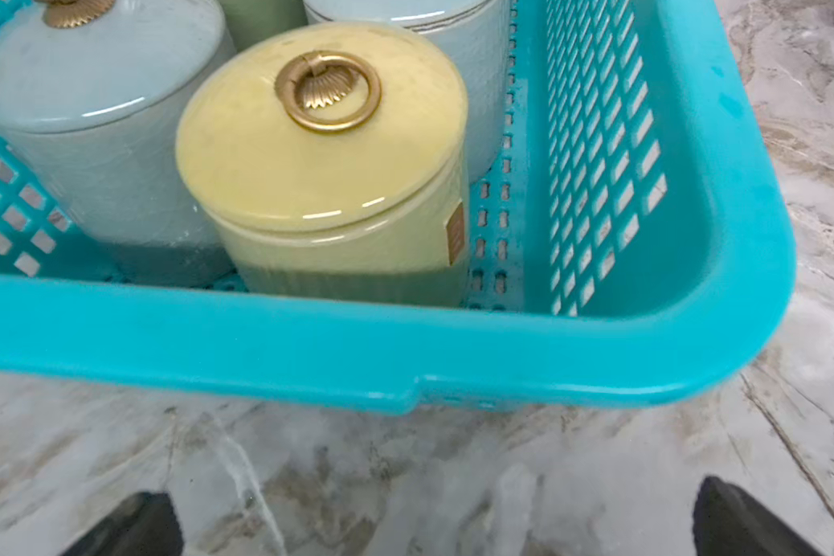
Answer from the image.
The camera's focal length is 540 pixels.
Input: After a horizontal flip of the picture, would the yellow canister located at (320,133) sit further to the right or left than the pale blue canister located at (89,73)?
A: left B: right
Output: A
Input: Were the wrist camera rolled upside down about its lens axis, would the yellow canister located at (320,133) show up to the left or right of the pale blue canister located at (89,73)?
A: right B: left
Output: B
